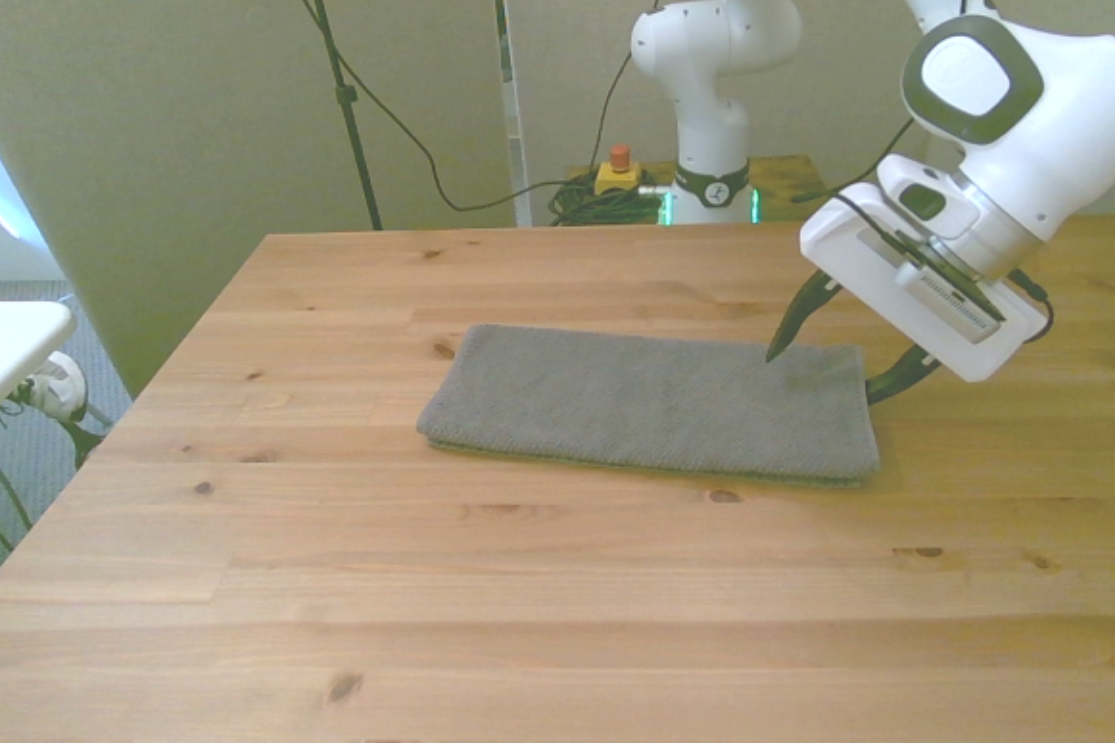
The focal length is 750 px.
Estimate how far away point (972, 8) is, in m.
0.68
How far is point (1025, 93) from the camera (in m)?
0.53
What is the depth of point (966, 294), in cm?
60.0
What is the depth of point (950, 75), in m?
0.56
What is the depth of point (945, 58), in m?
0.57
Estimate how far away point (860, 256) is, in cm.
60.3
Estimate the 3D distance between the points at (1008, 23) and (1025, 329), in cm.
23.5
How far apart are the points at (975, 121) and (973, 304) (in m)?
0.15
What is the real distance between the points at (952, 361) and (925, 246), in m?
0.11
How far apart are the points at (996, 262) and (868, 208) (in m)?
0.10
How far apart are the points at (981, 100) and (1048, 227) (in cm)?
10.4
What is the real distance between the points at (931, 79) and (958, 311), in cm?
18.5
